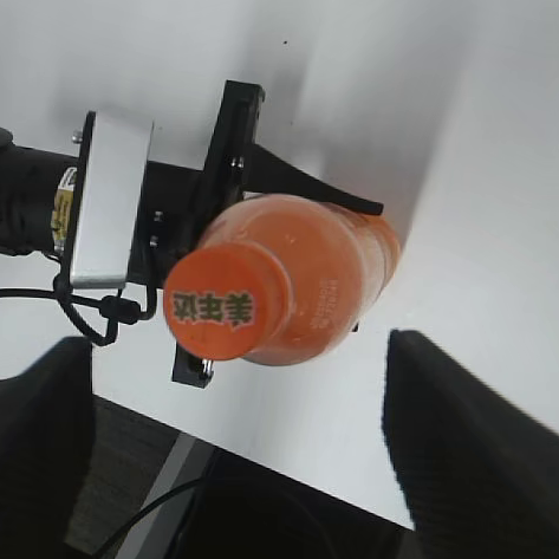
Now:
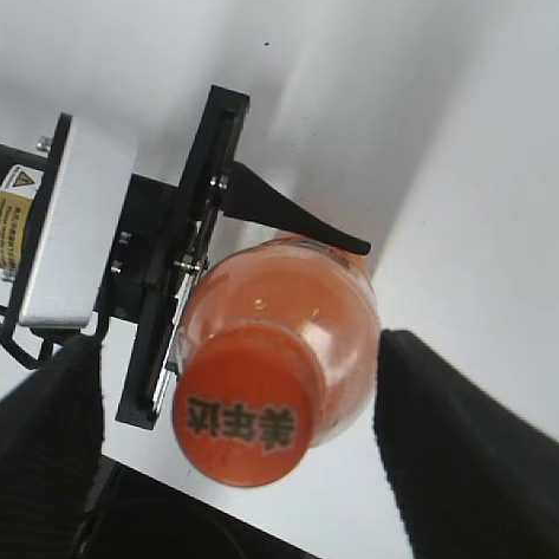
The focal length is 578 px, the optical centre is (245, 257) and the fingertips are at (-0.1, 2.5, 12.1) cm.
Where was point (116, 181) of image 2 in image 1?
[134, 159]
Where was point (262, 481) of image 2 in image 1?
[234, 354]
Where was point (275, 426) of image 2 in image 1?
[238, 307]
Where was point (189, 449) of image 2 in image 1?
[178, 333]
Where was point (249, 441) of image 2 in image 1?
[220, 321]
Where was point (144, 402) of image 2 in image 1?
[195, 363]
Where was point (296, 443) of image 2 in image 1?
[255, 320]
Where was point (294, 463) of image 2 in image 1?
[258, 341]
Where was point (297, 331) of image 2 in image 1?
[271, 250]
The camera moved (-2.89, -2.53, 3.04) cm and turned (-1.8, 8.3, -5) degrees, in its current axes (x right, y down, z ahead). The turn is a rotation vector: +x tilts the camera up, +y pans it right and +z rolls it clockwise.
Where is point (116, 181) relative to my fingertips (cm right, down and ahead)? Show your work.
Same point in image 1: (134, 159)
Lens distortion: small
Corrected for the turn = (134, 159) rotated by (1.8, -8.3, 5) degrees = (54, 123)
Parallax in x = 54 - 116 = -62 px
Pixels from centre = 54 - 245 = -191 px
Depth = (focal length · move right - pixels from centre · move ahead) / parallax = (578 · (-2.89) - (-191) · 3.04) / (-62) = (-1670.42 - (-580.64)) / (-62) = -1089.78 / (-62) = 17.6 cm
Right of the camera = (x - centre x) · depth / focal length = (116 - 245) · 17.6 / 578 = -3.9 cm
Down from the camera = (y - centre y) · depth / focal length = (181 - 257) · 17.6 / 578 = -2.3 cm
Offset = (right, down, depth) - fingertips = (-3.9, -2.3, 17.6) - (-0.1, 2.5, 12.1) = (-3.8, -4.8, 5.5) cm
Is that point where the fingertips would close? no
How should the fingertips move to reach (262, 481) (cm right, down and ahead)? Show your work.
Same point in image 1: (234, 354)
Lens distortion: small
Corrected for the turn = (234, 354) rotated by (1.8, -8.3, 5) degrees = (142, 332)
Parallax in y = 332 - 481 = -149 px
Pixels from centre = 332 - 257 = 75 px
Depth = (focal length · move down - pixels from centre · move ahead) / parallax = (578 · (-2.53) - 75 · 3.04) / (-149) = (-1462.34 - 228) / (-149) = -1690.34 / (-149) = 11.3 cm
Right of the camera = (x - centre x) · depth / focal length = (262 - 245) · 11.3 / 578 = 0.3 cm
Down from the camera = (y - centre y) · depth / focal length = (481 - 257) · 11.3 / 578 = 4.4 cm
Offset = (right, down, depth) - fingertips = (0.3, 4.4, 11.3) - (-0.1, 2.5, 12.1) = (0.4, 1.9, -0.8) cm
Is that point where the fingertips would close? maybe
